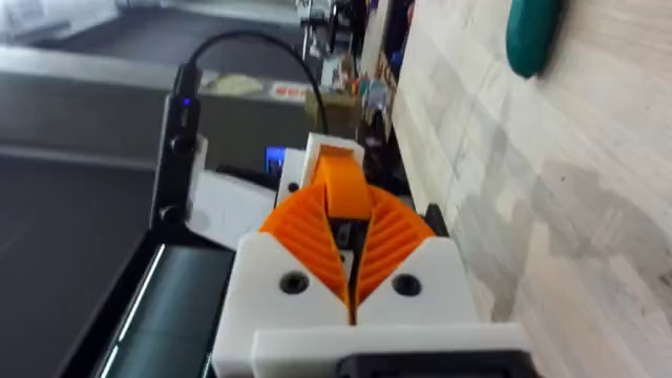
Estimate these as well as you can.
The camera is separated from the spot at (x=86, y=221) by 2.822 meters.
The spot at (x=362, y=222) has a depth from the camera of 0.175 meters.
The camera is separated from the spot at (x=638, y=195) by 0.192 meters.
Between the spot at (x=508, y=88) and the spot at (x=594, y=218), the greater distance from the camera belongs to the spot at (x=508, y=88).
The spot at (x=97, y=133) is at a depth of 3.214 meters.
Measured from the camera, the spot at (x=165, y=177) is 0.327 meters away.
Measured point to point, the spot at (x=508, y=88) and the spot at (x=86, y=221) are 3.219 meters apart.
The straight-line distance between the spot at (x=638, y=195) and the spot at (x=362, y=222) is 0.141 meters.
